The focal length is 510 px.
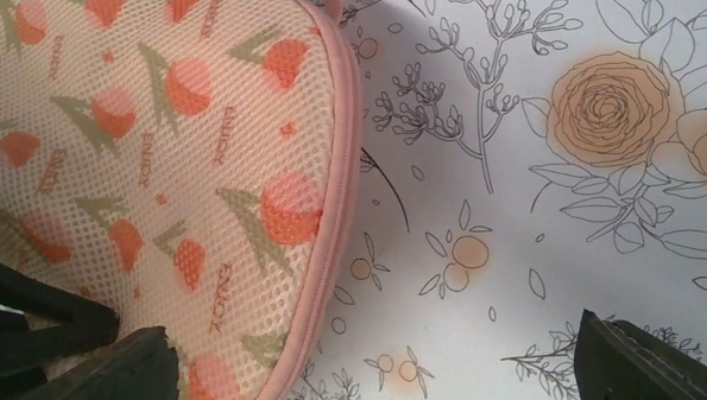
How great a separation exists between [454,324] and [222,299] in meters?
0.08

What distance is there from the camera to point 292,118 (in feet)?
0.54

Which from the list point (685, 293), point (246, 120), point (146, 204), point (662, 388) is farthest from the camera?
point (146, 204)

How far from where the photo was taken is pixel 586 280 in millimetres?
157

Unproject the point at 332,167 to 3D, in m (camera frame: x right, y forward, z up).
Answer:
(-0.006, 0.153, 0.010)

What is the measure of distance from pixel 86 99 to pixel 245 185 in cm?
10.7

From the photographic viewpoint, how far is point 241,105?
0.590 feet

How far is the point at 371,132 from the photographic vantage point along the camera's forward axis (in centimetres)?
20.2

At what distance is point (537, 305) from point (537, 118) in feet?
0.21

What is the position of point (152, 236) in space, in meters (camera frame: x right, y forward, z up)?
(-0.078, 0.204, -0.014)

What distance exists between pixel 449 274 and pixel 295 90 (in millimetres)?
82

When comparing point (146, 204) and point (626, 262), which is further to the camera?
point (146, 204)

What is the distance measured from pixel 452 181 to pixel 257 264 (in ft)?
0.24

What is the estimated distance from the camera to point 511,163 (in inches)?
6.83

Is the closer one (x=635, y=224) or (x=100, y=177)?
(x=635, y=224)

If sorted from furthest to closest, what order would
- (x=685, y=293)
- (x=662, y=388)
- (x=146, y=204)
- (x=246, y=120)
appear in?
(x=146, y=204), (x=246, y=120), (x=685, y=293), (x=662, y=388)

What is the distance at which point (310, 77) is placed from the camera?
16.3 cm

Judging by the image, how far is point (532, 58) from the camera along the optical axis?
0.17 metres

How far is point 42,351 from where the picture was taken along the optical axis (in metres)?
0.19

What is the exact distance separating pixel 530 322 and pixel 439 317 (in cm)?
3.1

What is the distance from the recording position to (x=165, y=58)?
20.8 cm

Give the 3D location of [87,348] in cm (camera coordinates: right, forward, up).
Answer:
(-10.4, 20.6, -5.8)

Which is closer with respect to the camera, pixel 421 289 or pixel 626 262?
pixel 626 262
